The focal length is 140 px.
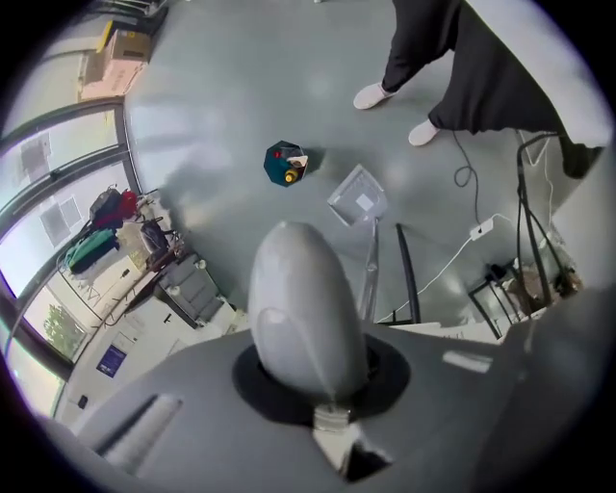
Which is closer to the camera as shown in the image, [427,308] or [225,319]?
[427,308]

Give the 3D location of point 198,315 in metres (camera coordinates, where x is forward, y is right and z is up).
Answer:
(1.729, -1.647, -1.043)

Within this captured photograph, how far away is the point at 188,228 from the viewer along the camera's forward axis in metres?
1.43

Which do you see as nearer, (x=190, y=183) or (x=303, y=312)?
(x=303, y=312)

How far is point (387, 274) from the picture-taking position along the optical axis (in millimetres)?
1244

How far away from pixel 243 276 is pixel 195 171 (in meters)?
1.27

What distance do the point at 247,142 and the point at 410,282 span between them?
1.27 m

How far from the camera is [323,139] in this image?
2.400 ft

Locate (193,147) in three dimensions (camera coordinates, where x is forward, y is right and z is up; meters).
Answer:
(0.862, -0.941, 0.794)

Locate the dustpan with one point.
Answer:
(358, 200)

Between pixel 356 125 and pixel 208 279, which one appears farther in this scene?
pixel 208 279

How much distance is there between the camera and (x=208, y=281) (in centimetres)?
187.9

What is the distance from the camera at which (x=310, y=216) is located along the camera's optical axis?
1.05 metres

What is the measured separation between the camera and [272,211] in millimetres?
1085

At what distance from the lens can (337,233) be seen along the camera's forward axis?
108.4cm

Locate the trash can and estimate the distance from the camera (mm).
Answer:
(284, 163), 722 mm

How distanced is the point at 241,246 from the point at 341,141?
49.52 inches

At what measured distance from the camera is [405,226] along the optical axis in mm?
942

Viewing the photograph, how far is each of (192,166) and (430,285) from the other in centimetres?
255.0
